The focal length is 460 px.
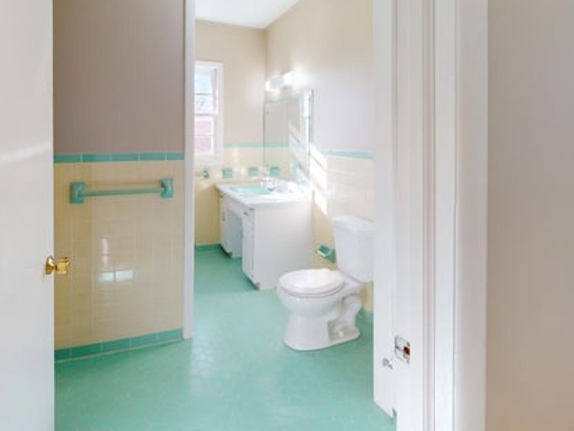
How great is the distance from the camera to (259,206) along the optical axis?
12.3ft

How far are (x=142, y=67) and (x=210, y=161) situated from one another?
2.54m

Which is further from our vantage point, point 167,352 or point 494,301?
point 167,352

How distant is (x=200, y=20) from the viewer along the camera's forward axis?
475cm

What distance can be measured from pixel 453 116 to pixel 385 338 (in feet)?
4.82

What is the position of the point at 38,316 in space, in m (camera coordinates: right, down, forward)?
(-0.78, 0.31, 1.37)

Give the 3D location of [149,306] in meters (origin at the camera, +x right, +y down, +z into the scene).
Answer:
(-0.83, 0.55, 2.68)

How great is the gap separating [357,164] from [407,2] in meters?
2.42

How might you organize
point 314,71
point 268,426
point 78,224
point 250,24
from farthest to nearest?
point 250,24 > point 314,71 > point 78,224 > point 268,426

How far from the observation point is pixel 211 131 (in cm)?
504

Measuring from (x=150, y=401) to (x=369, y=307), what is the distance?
5.33ft

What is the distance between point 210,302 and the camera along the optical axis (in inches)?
137

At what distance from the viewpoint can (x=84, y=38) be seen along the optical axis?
7.79ft

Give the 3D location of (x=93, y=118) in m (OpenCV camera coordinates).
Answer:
(-1.06, -0.53, 2.43)

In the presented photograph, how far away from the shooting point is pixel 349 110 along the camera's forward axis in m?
3.31

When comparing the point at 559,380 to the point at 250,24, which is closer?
the point at 559,380

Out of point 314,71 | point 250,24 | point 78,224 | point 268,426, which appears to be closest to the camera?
point 268,426

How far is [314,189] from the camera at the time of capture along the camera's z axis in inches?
155

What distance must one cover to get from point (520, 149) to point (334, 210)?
107 inches

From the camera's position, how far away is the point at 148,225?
8.65 ft

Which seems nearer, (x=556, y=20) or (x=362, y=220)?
(x=556, y=20)

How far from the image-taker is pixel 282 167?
15.3 ft

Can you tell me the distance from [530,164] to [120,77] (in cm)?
221
